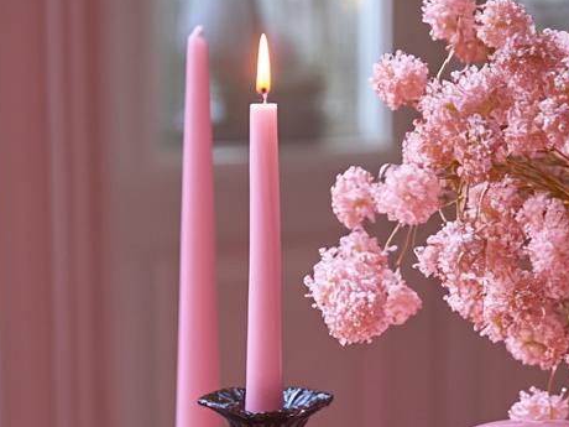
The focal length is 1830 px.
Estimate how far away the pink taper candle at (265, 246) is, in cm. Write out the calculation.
Edges: (265, 35), (263, 412)
Physical size ≈ 20.5 cm
Size in pixels = √((265 − 263)² + (412 − 35)²) = 377 px
Depth = focal length × physical size ÷ size in pixels = 1830 × 20.5 ÷ 377 = 99.5 cm
